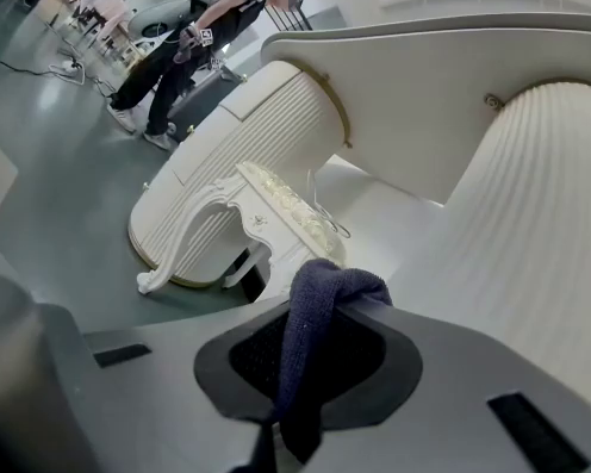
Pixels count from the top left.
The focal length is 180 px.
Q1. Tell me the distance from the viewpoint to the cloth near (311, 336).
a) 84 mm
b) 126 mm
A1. a

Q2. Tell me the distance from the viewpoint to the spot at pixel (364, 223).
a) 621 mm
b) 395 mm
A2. a

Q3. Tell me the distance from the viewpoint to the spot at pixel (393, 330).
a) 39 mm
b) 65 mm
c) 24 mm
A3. b

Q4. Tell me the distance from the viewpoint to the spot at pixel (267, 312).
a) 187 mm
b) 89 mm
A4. b

